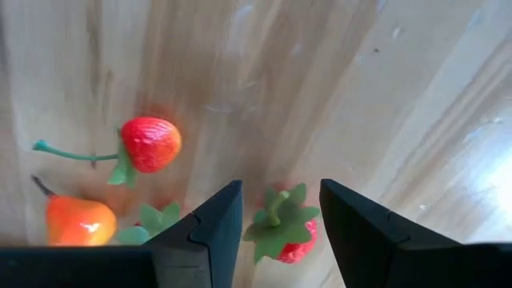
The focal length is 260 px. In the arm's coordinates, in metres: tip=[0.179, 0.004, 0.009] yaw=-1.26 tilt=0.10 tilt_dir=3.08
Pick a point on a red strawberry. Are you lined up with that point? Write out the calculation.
Red strawberry: pixel (290, 242)
Where the gripper would land: (284, 161)
Gap right in the picture ~ 0.003 m
Gap up in the picture ~ -0.024 m
Picture right, in the arm's axes = (cos(yaw), sin(yaw)) = (cos(-1.26), sin(-1.26)) = (0.306, -0.952)
Picture up, in the arm's axes = (-sin(yaw), cos(yaw)) = (0.952, 0.306)
Move = gap right * picture right + gap up * picture up = 0.003 * (0.306, -0.952) + (-0.024) * (0.952, 0.306) = (-0.022, -0.010) m
Goal = tip + move = (0.179, 0.004) + (-0.022, -0.010) = (0.157, -0.006) m
Distance to move = sqrt((-0.022)**2 + (-0.010)**2) = 0.024 m
Lined up (within 0.02 m)? 0.024 >= 0.02, so no
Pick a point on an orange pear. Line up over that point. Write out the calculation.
Orange pear: pixel (78, 221)
Where the gripper would land: (284, 161)
Gap right in the picture ~ -0.102 m
Gap up in the picture ~ -0.026 m
Picture right, in the arm's axes = (cos(yaw), sin(yaw)) = (cos(-1.26), sin(-1.26)) = (0.306, -0.952)
Picture up, in the arm's axes = (-sin(yaw), cos(yaw)) = (0.952, 0.306)
Move = gap right * picture right + gap up * picture up = -0.102 * (0.306, -0.952) + (-0.026) * (0.952, 0.306) = (-0.056, 0.089) m
Goal = tip + move = (0.179, 0.004) + (-0.056, 0.089) = (0.123, 0.093) m
Distance to move = sqrt((-0.056)**2 + 0.089**2) = 0.105 m
Lined up already (within 0.02 m)? 0.105 >= 0.02, so no
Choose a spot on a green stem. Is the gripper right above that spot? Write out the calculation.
Green stem: pixel (80, 156)
Where the gripper would land: (284, 161)
Gap right in the picture ~ -0.103 m
Gap up in the picture ~ 0.002 m
Picture right, in the arm's axes = (cos(yaw), sin(yaw)) = (cos(-1.26), sin(-1.26)) = (0.306, -0.952)
Picture up, in the arm's axes = (-sin(yaw), cos(yaw)) = (0.952, 0.306)
Move = gap right * picture right + gap up * picture up = -0.103 * (0.306, -0.952) + 0.002 * (0.952, 0.306) = (-0.030, 0.099) m
Goal = tip + move = (0.179, 0.004) + (-0.030, 0.099) = (0.149, 0.103) m
Distance to move = sqrt((-0.030)**2 + 0.099**2) = 0.103 m
Lined up (within 0.02 m)? 0.103 >= 0.02, so no
